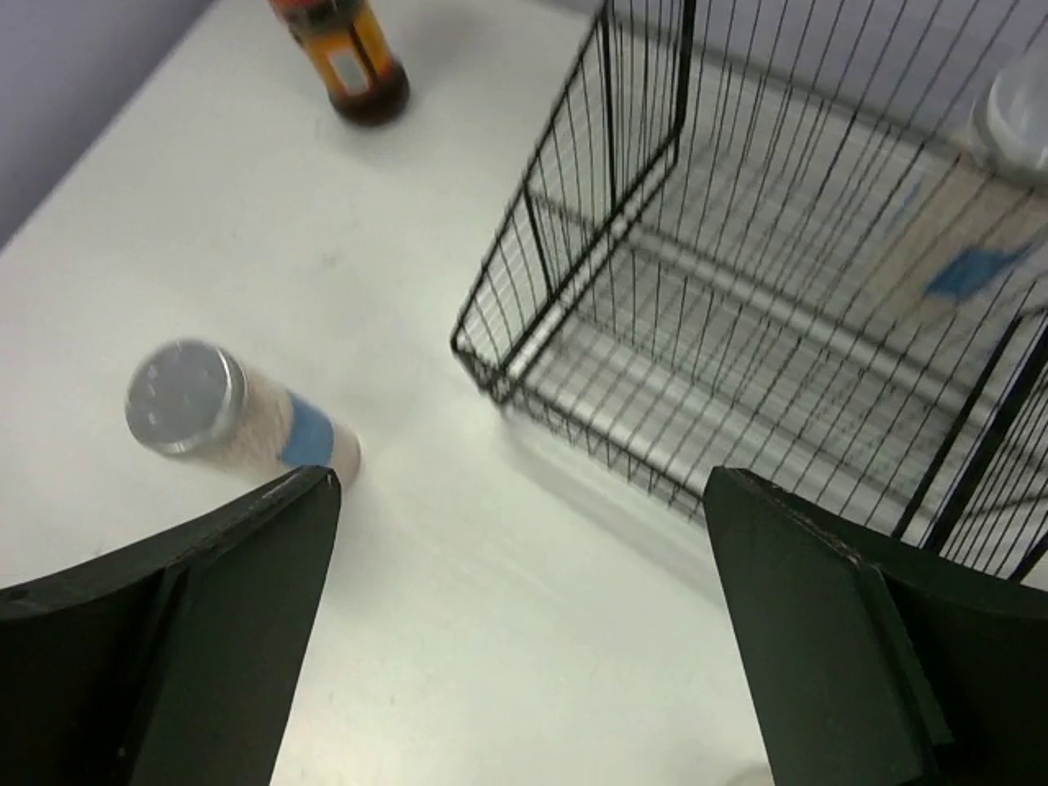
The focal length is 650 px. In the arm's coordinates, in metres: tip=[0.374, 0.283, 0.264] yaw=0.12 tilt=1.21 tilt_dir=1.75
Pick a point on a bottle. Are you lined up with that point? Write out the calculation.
Bottle: at (339, 36)
Where the gripper would land if lowered vertically: (594, 569)
Offset right in the image: about -0.158 m
Offset up in the image: about 0.354 m
Image right, in the arm's axes = (cos(yaw), sin(yaw)) = (cos(0.12), sin(0.12)) = (0.993, 0.120)
Image up, in the arm's axes = (-sin(yaw), cos(yaw)) = (-0.120, 0.993)
Move = offset right * image right + offset up * image up = -0.158 * (0.993, 0.120) + 0.354 * (-0.120, 0.993) = (-0.199, 0.333) m
New position = tip + move = (0.374, 0.283) + (-0.199, 0.333) = (0.175, 0.616) m
Length of the move = sqrt((-0.199)^2 + 0.333^2) = 0.388 m
Lined up (within 0.02 m)? 0.388 >= 0.02, so no
